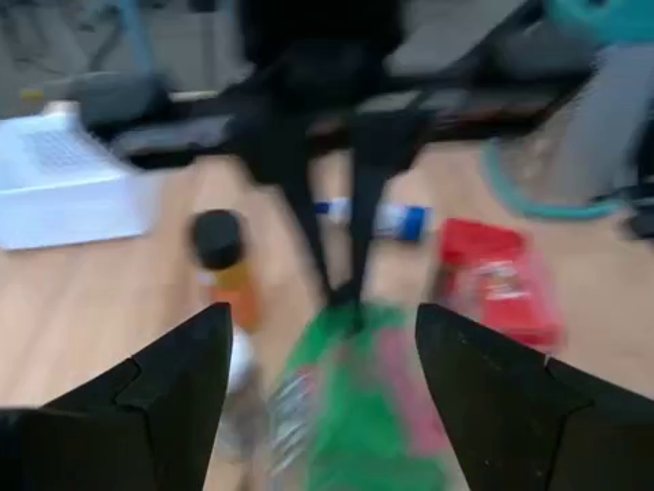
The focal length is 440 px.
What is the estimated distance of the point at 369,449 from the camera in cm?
12.0

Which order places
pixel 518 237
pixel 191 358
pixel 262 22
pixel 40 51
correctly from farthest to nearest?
pixel 40 51
pixel 518 237
pixel 262 22
pixel 191 358

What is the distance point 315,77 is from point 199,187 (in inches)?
16.06

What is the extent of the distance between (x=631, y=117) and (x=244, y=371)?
40.8 cm

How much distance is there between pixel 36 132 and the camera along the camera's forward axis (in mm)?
505

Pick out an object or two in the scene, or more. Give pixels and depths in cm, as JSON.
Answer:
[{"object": "box", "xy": [354, 389], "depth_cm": 13.3}]

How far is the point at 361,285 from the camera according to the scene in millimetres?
153

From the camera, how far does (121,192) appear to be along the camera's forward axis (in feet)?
1.379

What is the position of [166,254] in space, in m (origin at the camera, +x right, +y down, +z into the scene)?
(-0.169, 0.009, 0.451)

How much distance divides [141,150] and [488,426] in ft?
0.512

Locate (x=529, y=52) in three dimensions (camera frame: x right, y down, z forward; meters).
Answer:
(0.065, -0.063, 0.150)

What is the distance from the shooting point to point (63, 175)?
0.536 meters

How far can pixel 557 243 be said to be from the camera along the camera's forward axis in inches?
17.96

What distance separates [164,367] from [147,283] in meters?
0.386

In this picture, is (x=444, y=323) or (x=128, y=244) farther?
(x=128, y=244)

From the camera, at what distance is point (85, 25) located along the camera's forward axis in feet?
9.709

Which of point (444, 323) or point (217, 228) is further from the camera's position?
point (217, 228)

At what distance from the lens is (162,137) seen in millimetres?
165
